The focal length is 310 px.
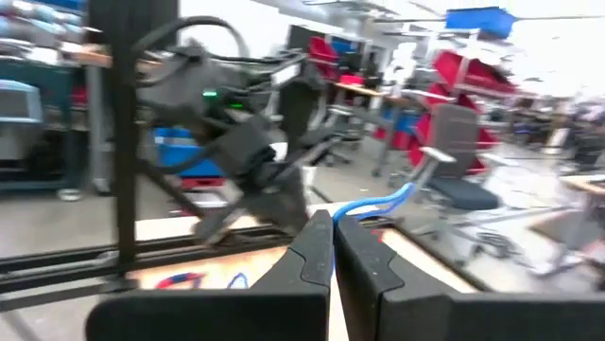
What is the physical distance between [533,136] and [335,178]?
3559 millimetres

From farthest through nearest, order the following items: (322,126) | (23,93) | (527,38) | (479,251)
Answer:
1. (527,38)
2. (479,251)
3. (23,93)
4. (322,126)

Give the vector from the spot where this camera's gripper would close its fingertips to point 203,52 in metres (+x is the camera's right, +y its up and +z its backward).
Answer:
(-0.102, 0.127, -0.168)

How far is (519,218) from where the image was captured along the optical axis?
3283 millimetres

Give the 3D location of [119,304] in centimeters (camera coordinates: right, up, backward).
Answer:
(-2.1, -1.5, -3.4)

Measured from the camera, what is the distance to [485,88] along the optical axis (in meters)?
3.052

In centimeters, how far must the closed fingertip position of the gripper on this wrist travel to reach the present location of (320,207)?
87.2

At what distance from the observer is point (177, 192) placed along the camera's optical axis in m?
0.581

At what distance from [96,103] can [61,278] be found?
6.337 ft

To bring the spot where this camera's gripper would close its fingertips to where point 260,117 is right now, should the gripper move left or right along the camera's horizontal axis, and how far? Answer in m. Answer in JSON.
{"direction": "left", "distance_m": 0.050}

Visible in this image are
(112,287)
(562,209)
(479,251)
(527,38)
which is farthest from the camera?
(527,38)

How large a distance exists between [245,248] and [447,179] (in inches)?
81.92

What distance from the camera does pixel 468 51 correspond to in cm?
289.4

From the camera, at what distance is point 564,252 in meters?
2.437

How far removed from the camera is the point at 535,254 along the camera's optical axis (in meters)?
2.583

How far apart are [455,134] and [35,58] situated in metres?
2.863

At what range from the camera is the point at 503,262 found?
2352 mm

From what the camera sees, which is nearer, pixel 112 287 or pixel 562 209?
pixel 112 287

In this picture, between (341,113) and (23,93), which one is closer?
(23,93)

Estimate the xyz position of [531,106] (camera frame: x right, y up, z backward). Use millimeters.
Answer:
(3451, 989, -4587)

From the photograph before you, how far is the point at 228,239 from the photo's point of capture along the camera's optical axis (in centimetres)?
68.6

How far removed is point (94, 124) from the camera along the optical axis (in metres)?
2.107

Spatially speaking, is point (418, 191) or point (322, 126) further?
point (418, 191)

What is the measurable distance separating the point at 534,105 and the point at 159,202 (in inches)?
206.85

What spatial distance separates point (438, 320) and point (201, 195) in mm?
2295

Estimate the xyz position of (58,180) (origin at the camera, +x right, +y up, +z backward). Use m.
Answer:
(-1.635, -0.056, -2.014)

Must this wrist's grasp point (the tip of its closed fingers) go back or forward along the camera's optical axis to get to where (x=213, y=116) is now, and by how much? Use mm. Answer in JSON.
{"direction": "forward", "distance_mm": 188}
